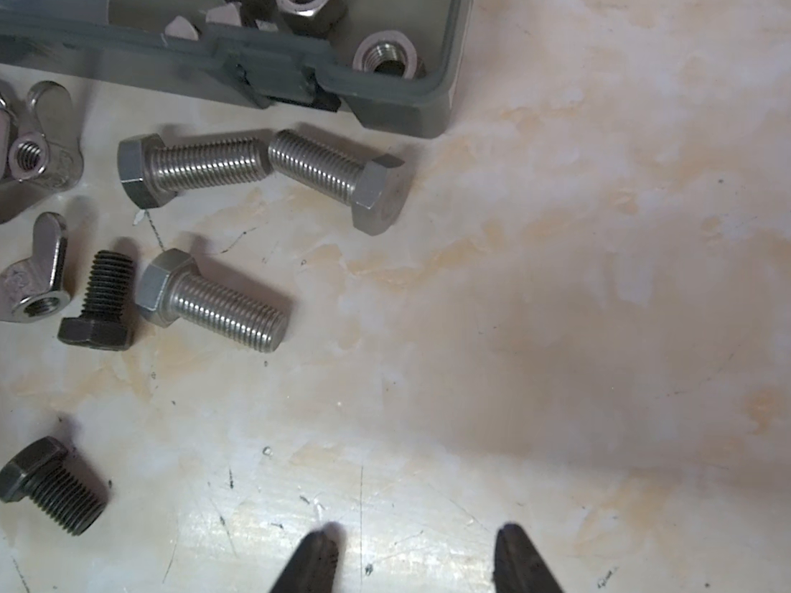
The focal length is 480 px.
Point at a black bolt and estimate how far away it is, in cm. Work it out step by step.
Pixel: (97, 330)
Edges: (92, 348), (107, 250)
Size in the image = √((107 - 92)² + (348 - 250)²) = 99 px
Actual size ≈ 3.6 cm
Distance = focal length × actual size / size in the image = 480 × 3.6 / 99 = 17.5 cm
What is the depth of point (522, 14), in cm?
18.4
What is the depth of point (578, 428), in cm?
17.1
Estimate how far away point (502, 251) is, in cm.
17.9
